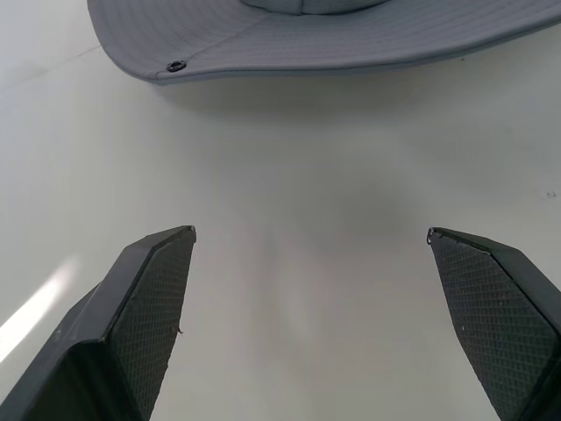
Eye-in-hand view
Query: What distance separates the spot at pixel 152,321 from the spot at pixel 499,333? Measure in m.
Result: My estimate is 0.071 m.
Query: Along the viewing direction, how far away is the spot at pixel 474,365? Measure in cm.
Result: 7.9 cm.
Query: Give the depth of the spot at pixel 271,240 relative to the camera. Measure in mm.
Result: It's about 165 mm away.
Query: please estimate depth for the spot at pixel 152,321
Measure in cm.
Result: 7.1 cm, roughly.
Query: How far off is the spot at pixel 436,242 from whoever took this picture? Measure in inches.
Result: I'd say 3.9 in.
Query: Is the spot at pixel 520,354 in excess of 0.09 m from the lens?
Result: No
